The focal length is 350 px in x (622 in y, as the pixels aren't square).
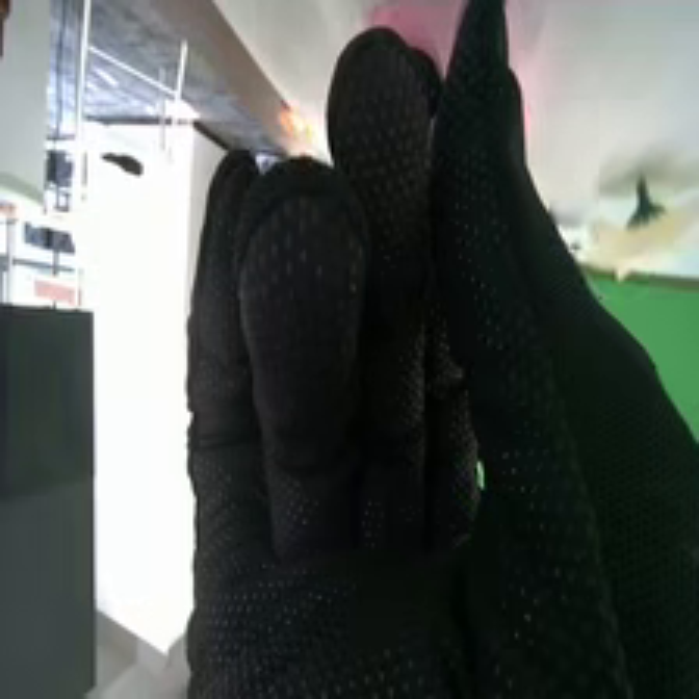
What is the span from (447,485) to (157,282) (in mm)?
2955

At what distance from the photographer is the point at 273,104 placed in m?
0.149

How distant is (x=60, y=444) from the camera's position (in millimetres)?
561

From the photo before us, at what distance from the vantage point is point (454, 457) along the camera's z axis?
9.9 cm

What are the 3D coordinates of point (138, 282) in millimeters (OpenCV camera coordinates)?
(-1606, -274, 2630)

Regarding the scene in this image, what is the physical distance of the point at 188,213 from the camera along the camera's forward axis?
2642mm

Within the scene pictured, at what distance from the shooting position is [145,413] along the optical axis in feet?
8.882

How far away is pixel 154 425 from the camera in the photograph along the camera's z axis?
2.714 metres

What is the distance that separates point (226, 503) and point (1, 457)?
59.9cm

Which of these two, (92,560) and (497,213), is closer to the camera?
(497,213)

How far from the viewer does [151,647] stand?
2877 mm

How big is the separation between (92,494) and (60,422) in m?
0.098

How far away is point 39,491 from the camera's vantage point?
0.526m

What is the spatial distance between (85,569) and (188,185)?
2.345 meters

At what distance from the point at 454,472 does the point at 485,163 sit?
0.051 m

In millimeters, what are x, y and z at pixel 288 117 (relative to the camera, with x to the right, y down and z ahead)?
(-28, -57, 156)

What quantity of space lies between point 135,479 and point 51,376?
2588 mm

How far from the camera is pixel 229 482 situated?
88 millimetres

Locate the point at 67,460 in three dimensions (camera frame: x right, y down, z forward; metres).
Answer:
(-0.467, 0.104, 0.571)
